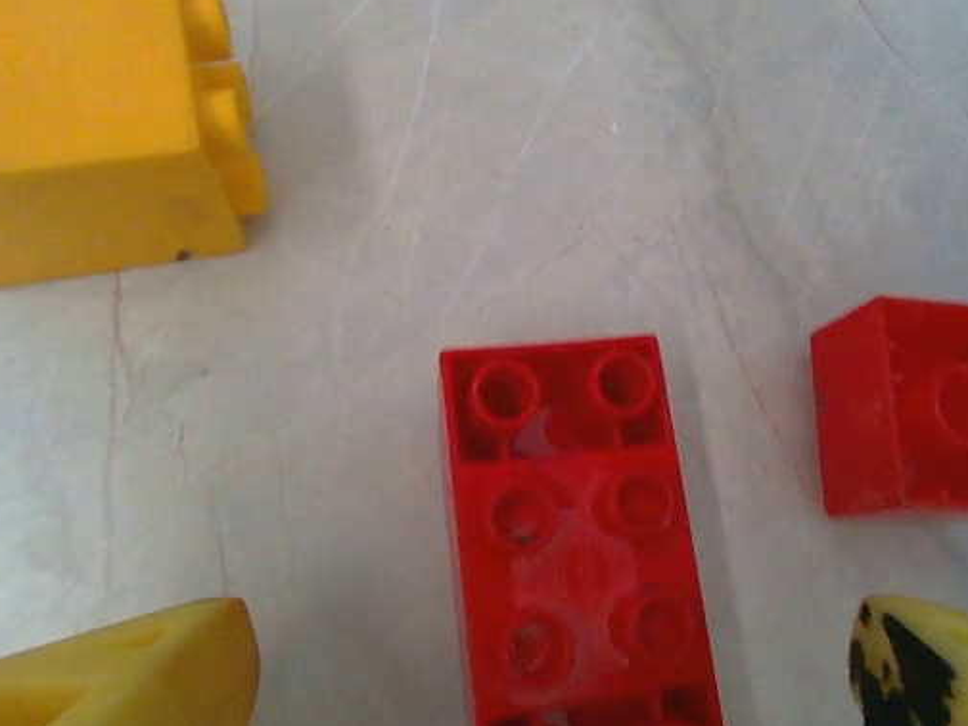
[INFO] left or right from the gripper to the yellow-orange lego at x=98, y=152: Left
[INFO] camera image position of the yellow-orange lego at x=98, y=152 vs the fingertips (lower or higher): Higher
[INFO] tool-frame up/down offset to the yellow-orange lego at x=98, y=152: Up 55 mm
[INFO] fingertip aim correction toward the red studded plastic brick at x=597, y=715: Right 5 mm; down 11 mm
